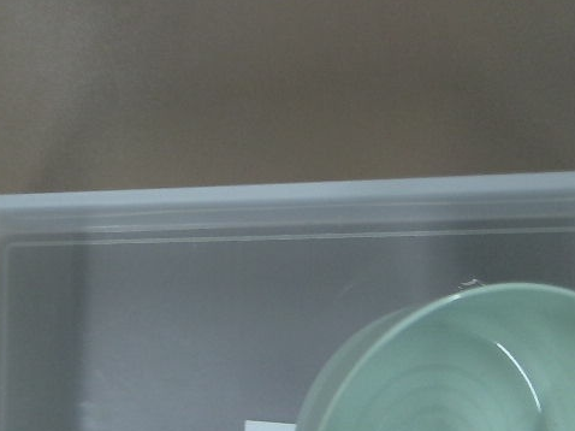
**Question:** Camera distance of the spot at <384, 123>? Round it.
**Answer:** 26 cm

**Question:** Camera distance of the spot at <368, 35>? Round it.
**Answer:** 26 cm

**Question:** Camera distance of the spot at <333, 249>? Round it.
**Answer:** 26 cm

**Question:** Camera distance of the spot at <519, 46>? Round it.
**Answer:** 25 cm

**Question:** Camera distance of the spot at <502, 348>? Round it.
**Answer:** 24 cm

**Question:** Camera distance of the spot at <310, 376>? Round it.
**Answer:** 25 cm

